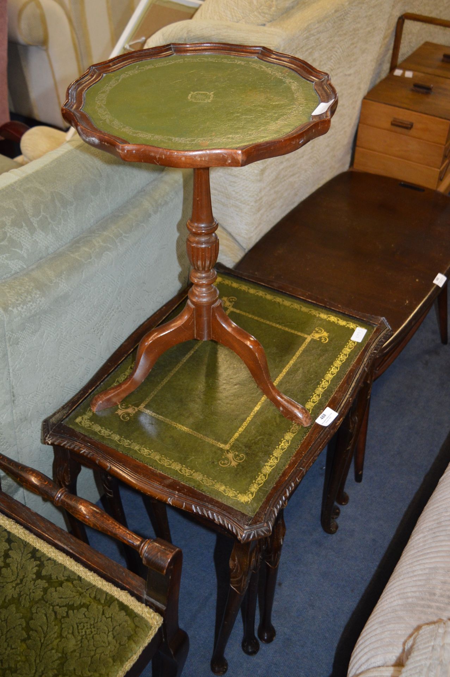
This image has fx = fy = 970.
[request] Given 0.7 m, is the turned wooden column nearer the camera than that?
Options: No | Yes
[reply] No
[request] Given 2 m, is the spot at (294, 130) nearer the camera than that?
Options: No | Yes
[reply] Yes
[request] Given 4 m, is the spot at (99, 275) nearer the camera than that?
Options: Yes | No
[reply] Yes
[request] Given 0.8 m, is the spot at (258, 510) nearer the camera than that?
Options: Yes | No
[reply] No
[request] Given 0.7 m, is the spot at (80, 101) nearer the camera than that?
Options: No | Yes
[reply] No
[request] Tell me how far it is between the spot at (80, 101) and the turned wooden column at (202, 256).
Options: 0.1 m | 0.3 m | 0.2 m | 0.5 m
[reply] 0.3 m
